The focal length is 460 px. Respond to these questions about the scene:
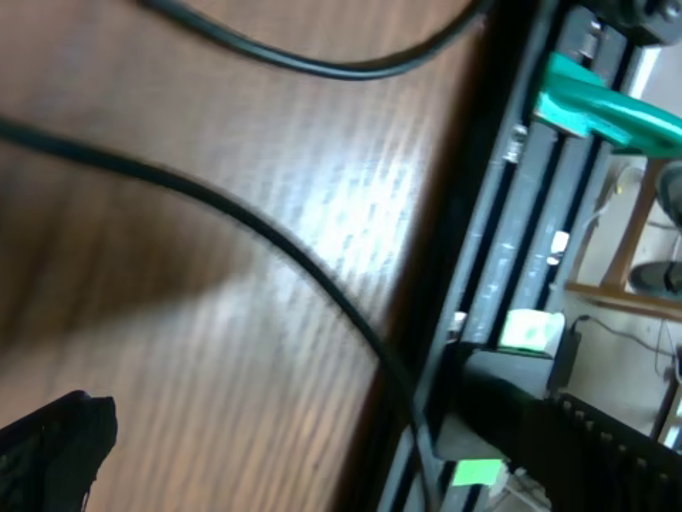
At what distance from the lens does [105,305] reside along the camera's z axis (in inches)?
5.27

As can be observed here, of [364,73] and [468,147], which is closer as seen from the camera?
[364,73]

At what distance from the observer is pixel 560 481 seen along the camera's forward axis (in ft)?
0.284

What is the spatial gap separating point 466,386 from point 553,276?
0.059 meters

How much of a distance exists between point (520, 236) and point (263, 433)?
4.76 inches

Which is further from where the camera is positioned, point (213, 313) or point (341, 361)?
point (341, 361)

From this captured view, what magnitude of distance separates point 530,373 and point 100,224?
166mm

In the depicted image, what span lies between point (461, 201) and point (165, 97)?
0.351ft

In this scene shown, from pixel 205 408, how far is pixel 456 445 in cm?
9.6

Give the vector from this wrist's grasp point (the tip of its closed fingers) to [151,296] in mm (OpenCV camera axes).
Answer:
(-53, -21, 44)

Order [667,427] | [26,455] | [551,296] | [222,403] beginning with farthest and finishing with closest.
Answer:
[667,427] > [551,296] > [222,403] > [26,455]

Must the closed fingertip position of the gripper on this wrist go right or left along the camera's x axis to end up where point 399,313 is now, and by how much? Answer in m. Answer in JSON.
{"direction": "right", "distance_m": 0.028}

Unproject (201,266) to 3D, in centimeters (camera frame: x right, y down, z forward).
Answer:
(-4.4, 0.3, 14.4)

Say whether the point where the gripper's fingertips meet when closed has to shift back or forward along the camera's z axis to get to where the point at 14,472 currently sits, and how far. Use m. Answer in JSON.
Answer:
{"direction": "back", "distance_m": 0.030}

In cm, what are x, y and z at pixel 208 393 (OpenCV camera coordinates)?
(-4.5, 4.7, 15.5)

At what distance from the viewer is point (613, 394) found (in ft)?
5.658

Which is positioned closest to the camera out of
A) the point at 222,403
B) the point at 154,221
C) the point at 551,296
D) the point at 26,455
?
the point at 26,455

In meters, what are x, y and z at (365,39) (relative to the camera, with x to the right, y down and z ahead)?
(0.008, -0.072, 0.153)

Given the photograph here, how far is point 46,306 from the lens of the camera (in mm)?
127

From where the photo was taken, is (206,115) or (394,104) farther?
(394,104)

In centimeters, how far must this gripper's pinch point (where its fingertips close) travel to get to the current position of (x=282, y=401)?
7.8

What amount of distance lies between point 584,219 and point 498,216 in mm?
46

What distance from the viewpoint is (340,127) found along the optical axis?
156mm

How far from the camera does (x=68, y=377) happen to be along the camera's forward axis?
134mm

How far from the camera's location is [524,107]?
0.165 metres

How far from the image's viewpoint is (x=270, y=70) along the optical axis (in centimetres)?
14.1

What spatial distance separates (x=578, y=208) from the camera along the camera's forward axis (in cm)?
18.9
